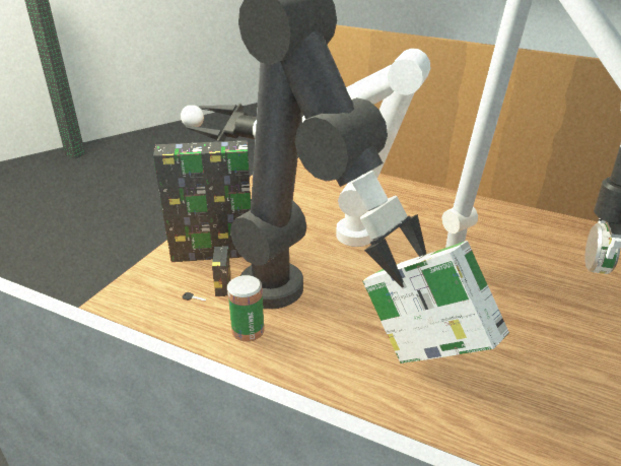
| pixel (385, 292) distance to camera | 1.009 m |
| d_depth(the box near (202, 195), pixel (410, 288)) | 0.303 m |
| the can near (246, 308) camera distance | 1.074 m |
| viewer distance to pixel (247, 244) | 1.151 m |
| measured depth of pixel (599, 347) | 1.112 m |
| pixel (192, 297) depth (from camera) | 1.238 m |
